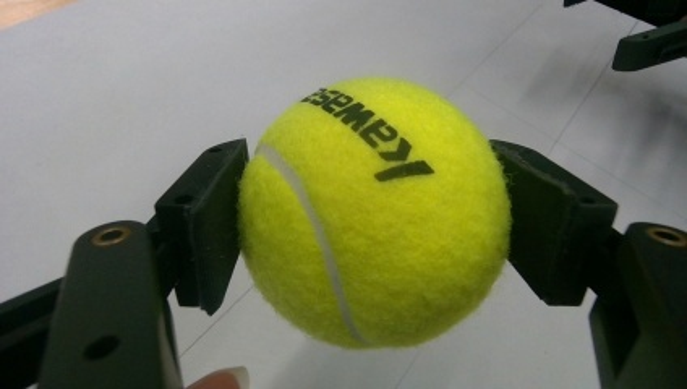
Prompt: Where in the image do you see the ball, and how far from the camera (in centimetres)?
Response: (373,213), 7 centimeters

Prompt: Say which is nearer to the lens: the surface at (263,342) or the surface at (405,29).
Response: The surface at (263,342) is in front.

